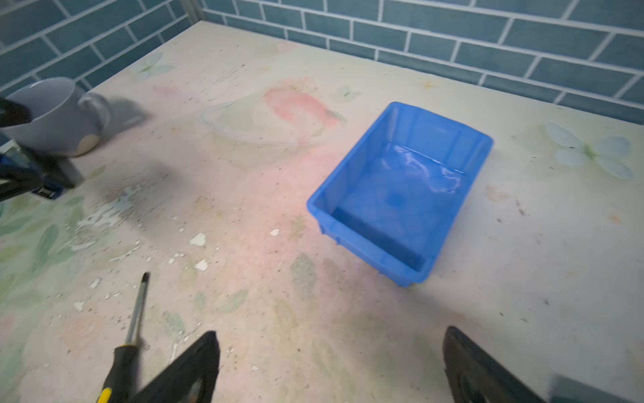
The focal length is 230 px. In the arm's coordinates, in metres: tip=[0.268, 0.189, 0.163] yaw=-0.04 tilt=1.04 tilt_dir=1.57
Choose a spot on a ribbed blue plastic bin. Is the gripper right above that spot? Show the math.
Ribbed blue plastic bin: at (385, 205)
Going straight down, the gripper lands at: (334, 350)
Offset right in the picture ≈ 0.073 m
Offset up in the picture ≈ 0.152 m
Picture right, in the arm's axes = (cos(yaw), sin(yaw)) = (cos(-0.04), sin(-0.04)) = (0.999, -0.040)
Picture up, in the arm's axes = (-sin(yaw), cos(yaw)) = (0.040, 0.999)
Move = offset right * picture right + offset up * picture up = 0.073 * (0.999, -0.040) + 0.152 * (0.040, 0.999) = (0.079, 0.149) m
Goal = tip + move = (0.268, 0.189) + (0.079, 0.149) = (0.347, 0.338) m
Length of the move = sqrt(0.079^2 + 0.149^2) = 0.169 m
Lined up (within 0.02 m)? 0.169 >= 0.02, so no
